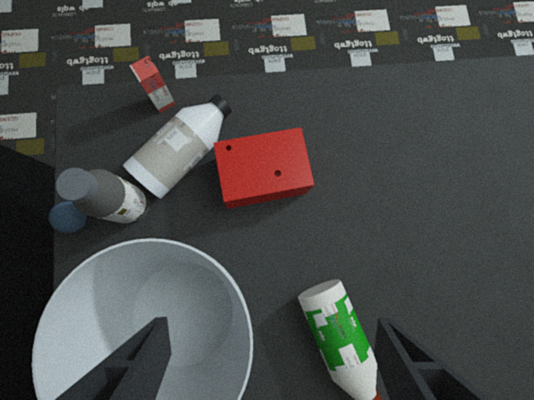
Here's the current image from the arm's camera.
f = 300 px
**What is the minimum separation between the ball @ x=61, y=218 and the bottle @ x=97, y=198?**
2.4 cm

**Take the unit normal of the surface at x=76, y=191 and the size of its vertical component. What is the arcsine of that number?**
90°

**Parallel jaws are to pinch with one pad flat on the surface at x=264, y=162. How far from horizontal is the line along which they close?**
90°

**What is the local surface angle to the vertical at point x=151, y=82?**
0°

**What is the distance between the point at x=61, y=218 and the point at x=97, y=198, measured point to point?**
10.3 cm

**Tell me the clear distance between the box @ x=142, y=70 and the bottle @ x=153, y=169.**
3.1 cm

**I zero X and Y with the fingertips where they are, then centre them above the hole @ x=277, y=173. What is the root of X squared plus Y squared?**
12.2 cm

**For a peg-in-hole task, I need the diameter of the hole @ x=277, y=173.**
0.8 cm

